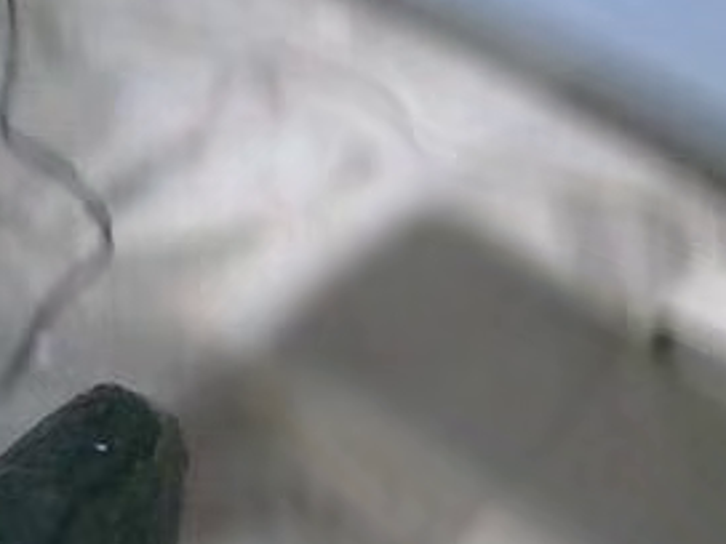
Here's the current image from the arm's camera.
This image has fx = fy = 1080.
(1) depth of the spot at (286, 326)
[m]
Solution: 0.989 meters
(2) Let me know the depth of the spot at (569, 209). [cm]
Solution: 111.8 centimeters
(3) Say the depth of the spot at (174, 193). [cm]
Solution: 109.1 centimeters
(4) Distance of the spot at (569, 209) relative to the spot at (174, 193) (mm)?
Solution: 400 millimeters
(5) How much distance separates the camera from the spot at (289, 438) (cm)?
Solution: 91.5 centimeters
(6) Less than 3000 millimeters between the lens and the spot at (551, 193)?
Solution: yes
